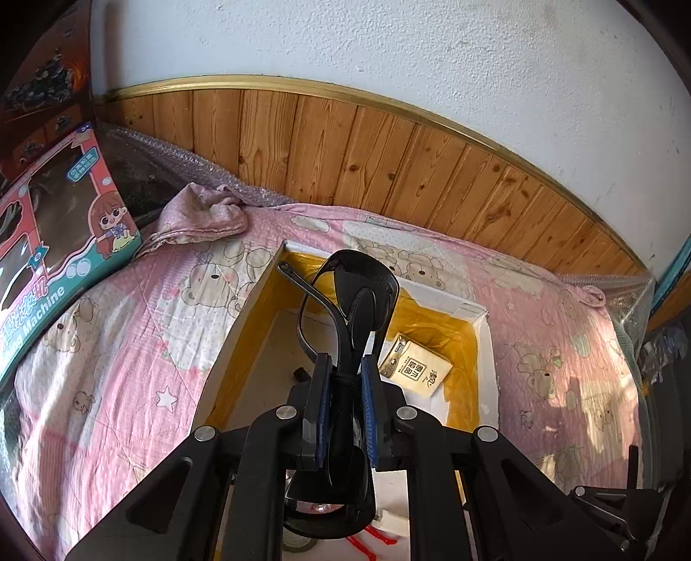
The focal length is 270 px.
the white box at <242, 328> z-depth ... 204 mm
greater camera distance (point <394, 180>, point <304, 418>) ... point <394, 180>
point <118, 315> / the white box at <242, 328> distance ... 220 mm
viewer distance to point <507, 421> ... 303 mm
spatial distance point <440, 313> to point <304, 418> ... 230 mm
point <122, 226> camera distance ... 252 mm
camera distance difference point <440, 313> vs point <375, 288> ... 132 mm
lens-to-point <118, 315> distance ... 254 mm
